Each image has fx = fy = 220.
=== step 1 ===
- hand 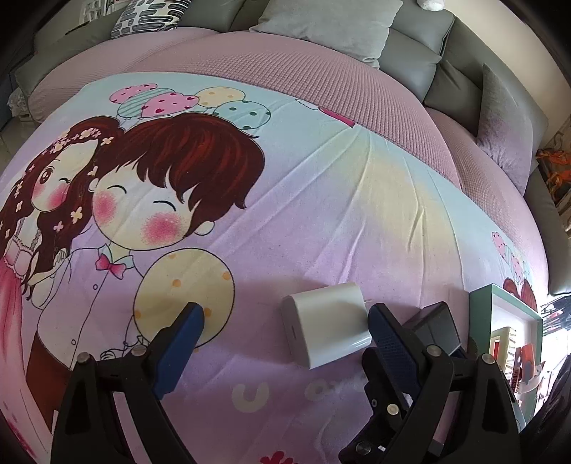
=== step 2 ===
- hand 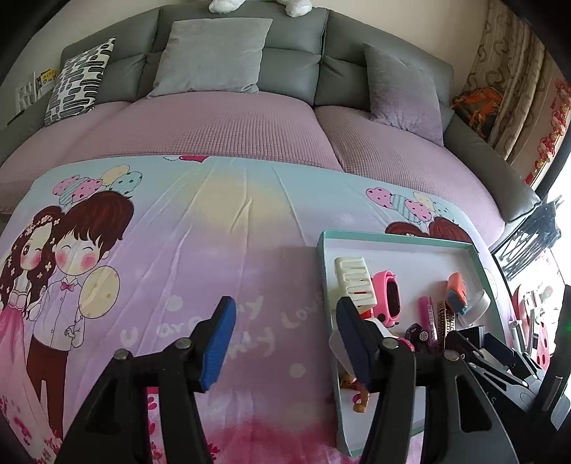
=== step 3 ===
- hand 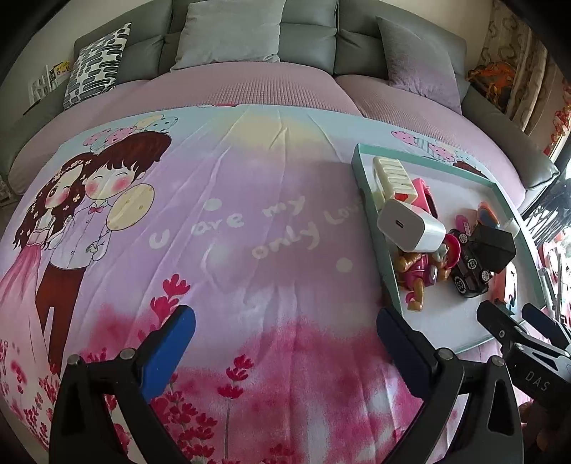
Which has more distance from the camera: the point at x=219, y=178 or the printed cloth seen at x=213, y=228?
point at x=219, y=178
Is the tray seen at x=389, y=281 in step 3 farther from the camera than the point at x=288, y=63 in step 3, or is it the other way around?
point at x=288, y=63 in step 3
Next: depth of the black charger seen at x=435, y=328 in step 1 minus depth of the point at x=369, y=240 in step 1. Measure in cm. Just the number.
-4.4
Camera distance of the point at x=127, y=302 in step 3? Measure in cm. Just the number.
13.9
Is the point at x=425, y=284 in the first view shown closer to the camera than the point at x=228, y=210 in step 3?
yes
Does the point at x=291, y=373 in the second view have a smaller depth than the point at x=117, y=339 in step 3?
no
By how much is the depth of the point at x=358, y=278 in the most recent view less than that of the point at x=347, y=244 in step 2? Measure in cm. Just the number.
8.3
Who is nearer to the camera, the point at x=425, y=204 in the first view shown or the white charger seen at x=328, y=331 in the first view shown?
white charger seen at x=328, y=331 in the first view shown
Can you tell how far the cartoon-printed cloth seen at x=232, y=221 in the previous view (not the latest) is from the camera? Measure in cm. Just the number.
25.9
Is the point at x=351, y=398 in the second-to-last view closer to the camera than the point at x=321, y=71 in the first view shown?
yes
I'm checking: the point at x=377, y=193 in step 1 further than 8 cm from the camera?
yes
